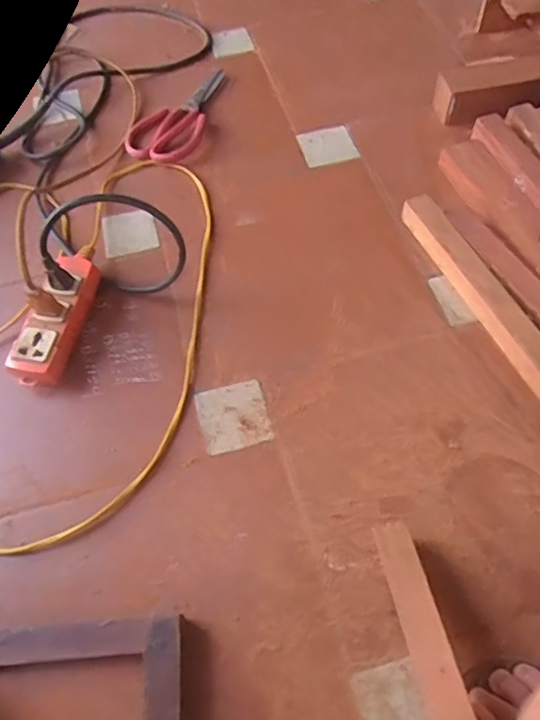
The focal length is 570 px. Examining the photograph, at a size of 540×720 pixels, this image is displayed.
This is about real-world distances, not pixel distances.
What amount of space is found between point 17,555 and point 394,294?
1.664 ft

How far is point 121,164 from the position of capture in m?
0.836

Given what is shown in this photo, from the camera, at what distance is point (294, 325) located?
2.230 feet

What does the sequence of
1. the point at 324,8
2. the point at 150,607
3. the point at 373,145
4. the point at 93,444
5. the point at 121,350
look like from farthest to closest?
the point at 324,8, the point at 373,145, the point at 121,350, the point at 93,444, the point at 150,607

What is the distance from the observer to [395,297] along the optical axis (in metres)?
0.702

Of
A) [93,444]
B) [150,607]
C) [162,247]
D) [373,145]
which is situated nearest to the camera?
[150,607]

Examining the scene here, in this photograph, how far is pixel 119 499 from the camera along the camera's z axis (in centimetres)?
58.6

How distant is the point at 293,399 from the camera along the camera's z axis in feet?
2.086

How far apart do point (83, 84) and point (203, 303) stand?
19.67 inches

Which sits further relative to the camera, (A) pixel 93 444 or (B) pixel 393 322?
(B) pixel 393 322

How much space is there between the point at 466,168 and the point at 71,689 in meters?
0.751

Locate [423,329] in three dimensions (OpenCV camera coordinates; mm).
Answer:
(183, -36, 679)

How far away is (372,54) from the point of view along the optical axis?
91.9cm

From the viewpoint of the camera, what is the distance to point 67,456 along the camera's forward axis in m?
0.615

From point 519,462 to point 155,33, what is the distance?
92.6 cm

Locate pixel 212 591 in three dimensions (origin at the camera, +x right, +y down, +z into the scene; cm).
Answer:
(-5.5, 21.9, 54.0)

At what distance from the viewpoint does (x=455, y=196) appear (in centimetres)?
76.6

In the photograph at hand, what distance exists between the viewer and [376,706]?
1.597 feet

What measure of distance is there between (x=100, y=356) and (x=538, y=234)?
21.57 inches

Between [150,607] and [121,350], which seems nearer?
[150,607]

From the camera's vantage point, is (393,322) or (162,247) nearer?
(393,322)

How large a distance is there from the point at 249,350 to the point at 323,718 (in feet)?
1.220

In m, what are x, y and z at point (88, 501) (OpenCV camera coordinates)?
(-0.186, 0.145, 0.586)
